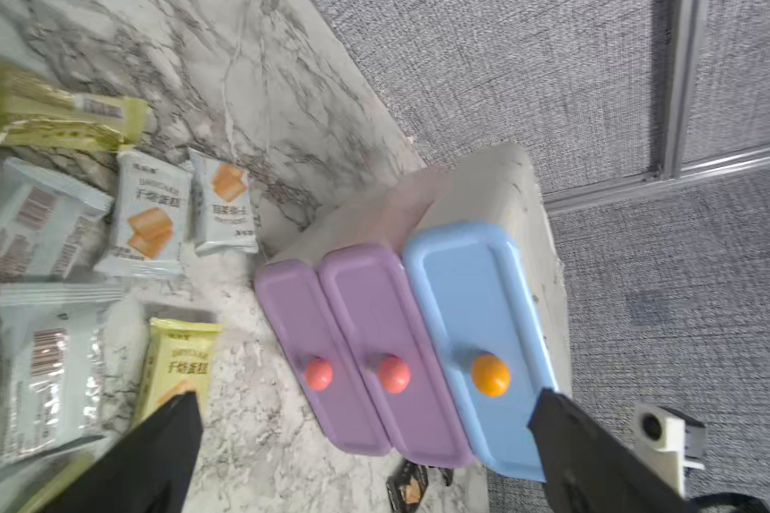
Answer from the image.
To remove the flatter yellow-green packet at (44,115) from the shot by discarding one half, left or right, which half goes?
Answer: left
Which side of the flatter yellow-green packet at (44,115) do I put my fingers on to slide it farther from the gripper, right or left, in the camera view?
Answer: right
